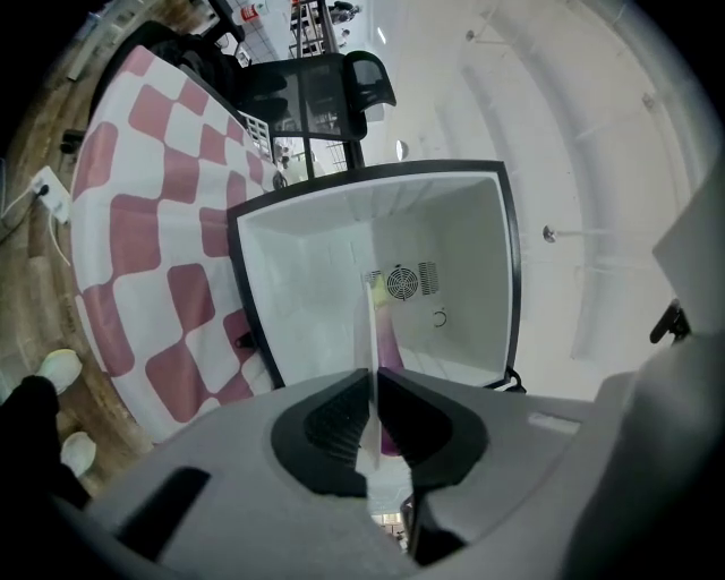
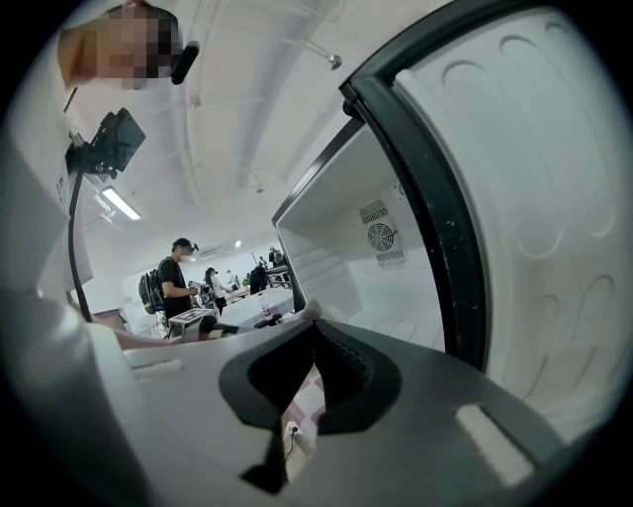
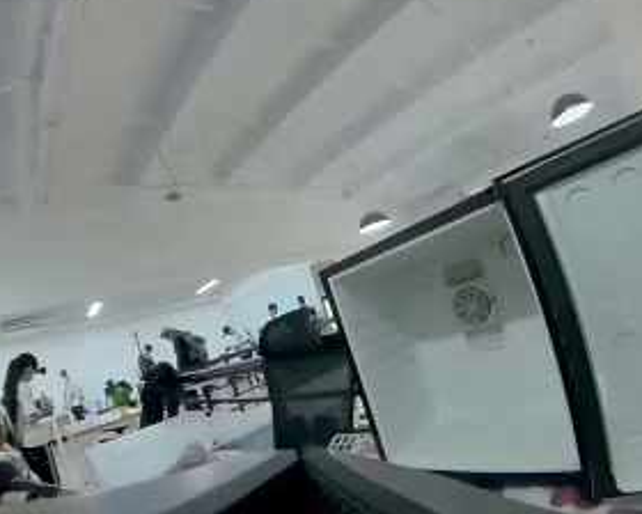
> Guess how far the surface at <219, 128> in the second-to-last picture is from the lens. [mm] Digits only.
1939
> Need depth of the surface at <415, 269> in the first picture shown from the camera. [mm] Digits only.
452
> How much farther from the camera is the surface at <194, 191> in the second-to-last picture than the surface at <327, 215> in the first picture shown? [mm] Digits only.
2688
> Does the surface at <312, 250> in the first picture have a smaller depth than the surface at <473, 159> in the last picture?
yes
